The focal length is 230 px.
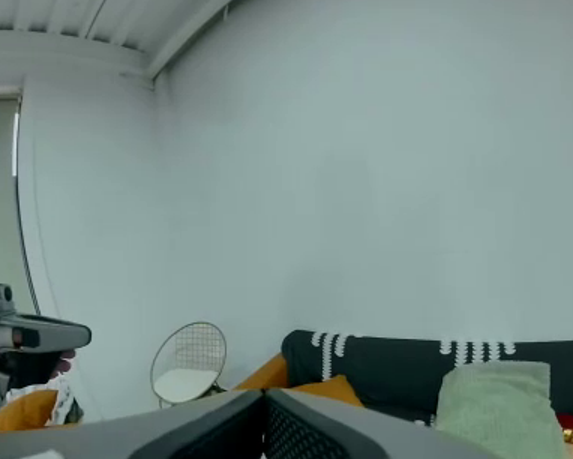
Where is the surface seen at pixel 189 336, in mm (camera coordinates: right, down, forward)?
(-720, 775, 1455)

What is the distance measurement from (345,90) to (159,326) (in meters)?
1.925

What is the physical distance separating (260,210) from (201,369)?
1.160 m

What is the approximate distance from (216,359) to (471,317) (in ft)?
4.904

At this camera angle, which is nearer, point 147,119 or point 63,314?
point 63,314

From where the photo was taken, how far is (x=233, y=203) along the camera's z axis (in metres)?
1.447

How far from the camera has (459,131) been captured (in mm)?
826

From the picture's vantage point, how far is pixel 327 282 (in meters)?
1.161

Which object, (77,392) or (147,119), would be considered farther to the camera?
(147,119)

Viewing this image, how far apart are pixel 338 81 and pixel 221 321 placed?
5.484ft

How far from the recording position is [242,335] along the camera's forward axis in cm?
146.2

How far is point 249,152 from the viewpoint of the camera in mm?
1377

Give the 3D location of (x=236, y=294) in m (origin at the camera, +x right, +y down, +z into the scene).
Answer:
(-0.342, 0.436, 1.464)

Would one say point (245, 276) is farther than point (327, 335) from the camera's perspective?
Yes

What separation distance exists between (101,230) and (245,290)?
3.571ft

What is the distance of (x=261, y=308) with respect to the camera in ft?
4.519

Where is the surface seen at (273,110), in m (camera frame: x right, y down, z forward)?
(-0.065, -0.691, 1.285)

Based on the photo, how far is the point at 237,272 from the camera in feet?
4.749

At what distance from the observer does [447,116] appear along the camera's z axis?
0.847 metres

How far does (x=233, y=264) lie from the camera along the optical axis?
4.797 ft

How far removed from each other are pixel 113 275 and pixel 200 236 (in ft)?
2.229
